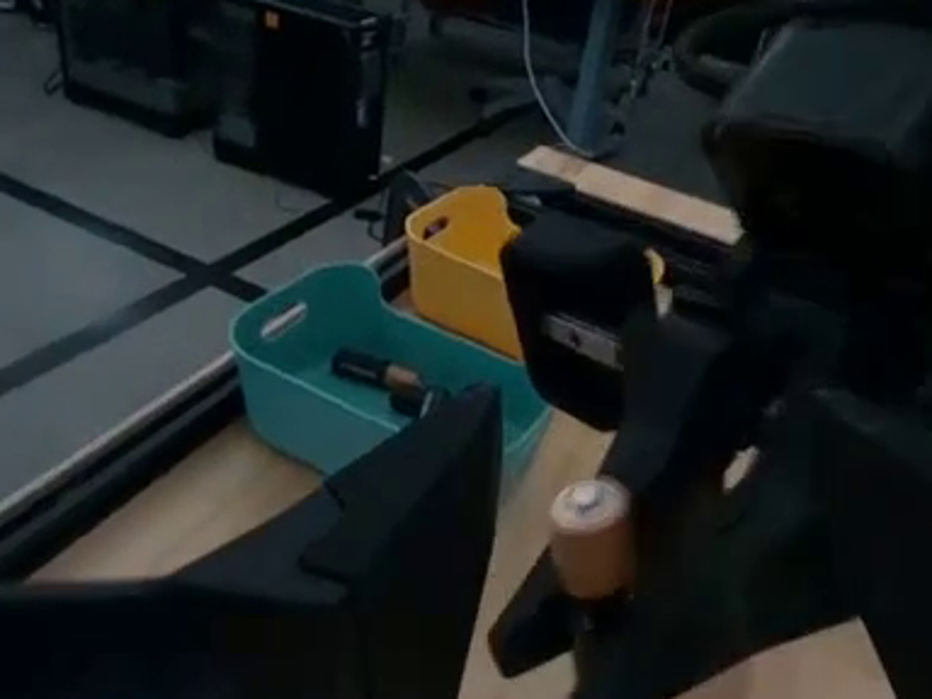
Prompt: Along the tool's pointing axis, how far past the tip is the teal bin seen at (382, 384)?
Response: That'd be 29.1 centimetres.

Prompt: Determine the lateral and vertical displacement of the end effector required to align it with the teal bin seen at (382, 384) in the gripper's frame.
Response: It's 12.0 centimetres to the left and 14.5 centimetres down.

